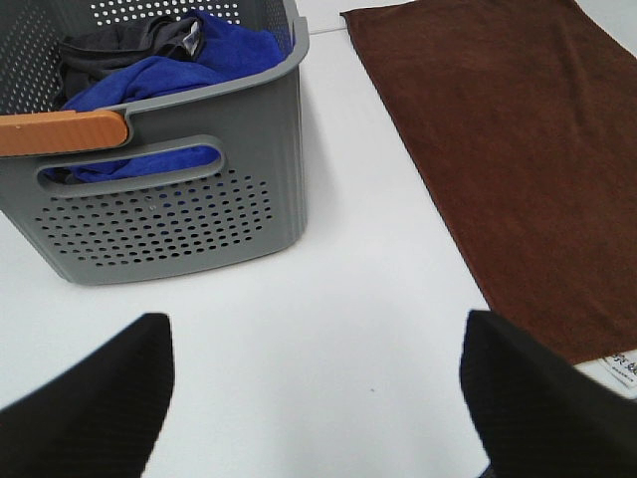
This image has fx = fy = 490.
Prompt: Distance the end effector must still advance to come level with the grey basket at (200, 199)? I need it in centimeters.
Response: 24.4 centimeters

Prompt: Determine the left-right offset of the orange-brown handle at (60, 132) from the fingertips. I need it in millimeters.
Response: Left: 145 millimeters

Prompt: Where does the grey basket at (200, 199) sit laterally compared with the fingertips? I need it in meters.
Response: Left: 0.082 meters

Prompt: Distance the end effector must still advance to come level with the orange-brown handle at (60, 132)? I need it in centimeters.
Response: 18.5 centimeters

